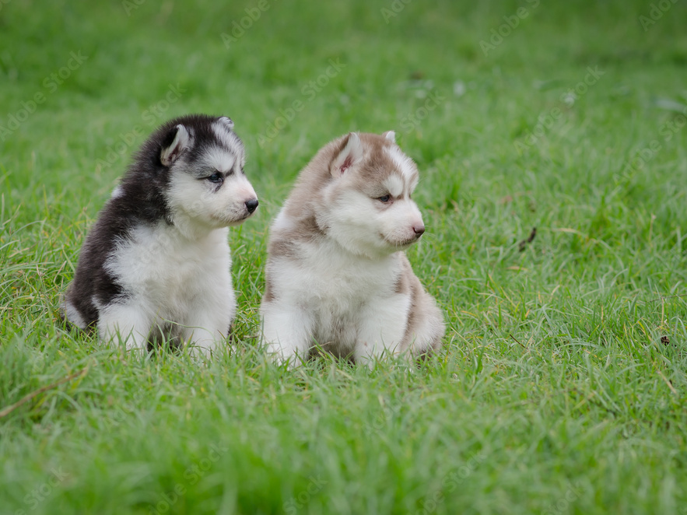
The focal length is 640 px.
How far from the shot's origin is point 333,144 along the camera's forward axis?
3.84 meters

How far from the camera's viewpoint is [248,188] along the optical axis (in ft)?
12.2

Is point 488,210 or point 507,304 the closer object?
point 507,304

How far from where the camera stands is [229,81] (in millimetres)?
9474

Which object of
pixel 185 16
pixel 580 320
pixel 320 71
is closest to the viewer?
pixel 580 320

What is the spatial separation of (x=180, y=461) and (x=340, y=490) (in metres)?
0.62

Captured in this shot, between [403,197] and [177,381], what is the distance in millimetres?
1587

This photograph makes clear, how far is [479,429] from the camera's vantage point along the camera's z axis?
280 centimetres

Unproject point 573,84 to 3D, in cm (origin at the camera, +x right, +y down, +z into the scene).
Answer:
(356, -268, 990)

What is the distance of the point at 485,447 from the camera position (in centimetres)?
264

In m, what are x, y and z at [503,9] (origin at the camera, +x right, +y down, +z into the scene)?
(3.45, -5.34, 13.79)

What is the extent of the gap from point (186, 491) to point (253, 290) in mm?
2369

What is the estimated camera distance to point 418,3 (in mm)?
13362

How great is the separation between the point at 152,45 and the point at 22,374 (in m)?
8.77

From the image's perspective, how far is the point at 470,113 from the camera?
775 cm

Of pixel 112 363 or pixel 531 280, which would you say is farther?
pixel 531 280

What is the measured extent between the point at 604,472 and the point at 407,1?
12.4 meters

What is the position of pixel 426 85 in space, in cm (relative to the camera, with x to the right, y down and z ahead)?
(113, -234, 870)

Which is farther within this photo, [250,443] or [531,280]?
[531,280]

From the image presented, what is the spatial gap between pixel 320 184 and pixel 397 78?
6421 millimetres

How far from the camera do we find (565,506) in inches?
95.0

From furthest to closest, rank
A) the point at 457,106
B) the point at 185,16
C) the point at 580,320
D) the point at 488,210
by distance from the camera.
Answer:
the point at 185,16, the point at 457,106, the point at 488,210, the point at 580,320

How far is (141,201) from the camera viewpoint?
3.66 m
